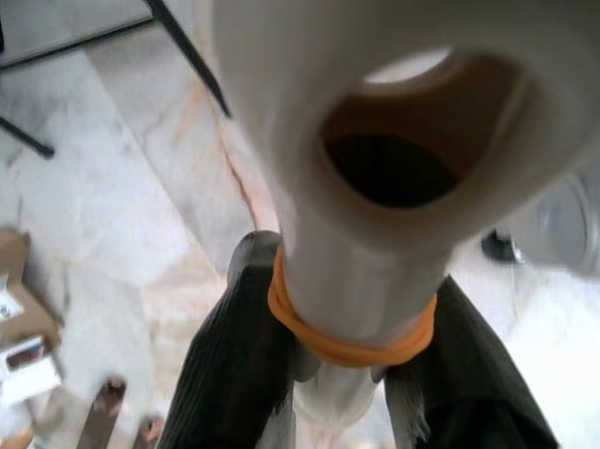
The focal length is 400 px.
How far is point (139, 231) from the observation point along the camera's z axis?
82.9cm

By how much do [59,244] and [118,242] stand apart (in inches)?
6.38

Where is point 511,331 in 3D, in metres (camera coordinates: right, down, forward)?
(0.371, 0.189, 0.687)

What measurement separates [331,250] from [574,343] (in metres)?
0.775

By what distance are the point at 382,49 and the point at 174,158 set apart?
2.557ft

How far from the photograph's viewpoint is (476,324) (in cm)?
6.9

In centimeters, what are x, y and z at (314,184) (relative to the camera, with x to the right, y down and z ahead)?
(0.2, -0.7, 6.6)

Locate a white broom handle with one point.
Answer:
(378, 108)

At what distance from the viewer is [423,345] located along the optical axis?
0.214 feet

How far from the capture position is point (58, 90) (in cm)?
85.4

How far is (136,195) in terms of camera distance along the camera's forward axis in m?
0.824

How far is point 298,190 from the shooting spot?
66 mm

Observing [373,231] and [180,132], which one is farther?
[180,132]

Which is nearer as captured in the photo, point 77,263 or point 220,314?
point 220,314

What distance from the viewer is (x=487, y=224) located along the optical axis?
0.071m

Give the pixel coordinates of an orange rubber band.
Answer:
[344, 345]

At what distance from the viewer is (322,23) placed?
0.209 ft

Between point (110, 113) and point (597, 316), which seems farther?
point (110, 113)
